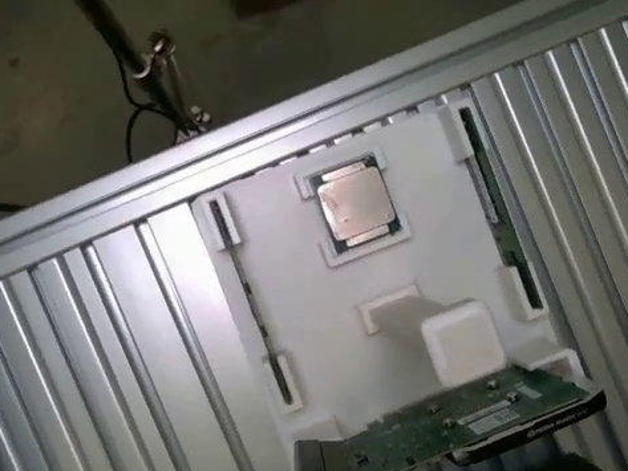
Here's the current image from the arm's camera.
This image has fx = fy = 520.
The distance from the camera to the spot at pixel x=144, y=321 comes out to 34.4cm.
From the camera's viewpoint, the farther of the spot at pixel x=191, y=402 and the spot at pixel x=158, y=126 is the spot at pixel x=158, y=126.
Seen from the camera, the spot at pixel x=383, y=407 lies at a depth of 34.2cm.
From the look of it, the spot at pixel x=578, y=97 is 37.5cm from the camera.
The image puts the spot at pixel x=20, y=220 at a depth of 34.0cm.
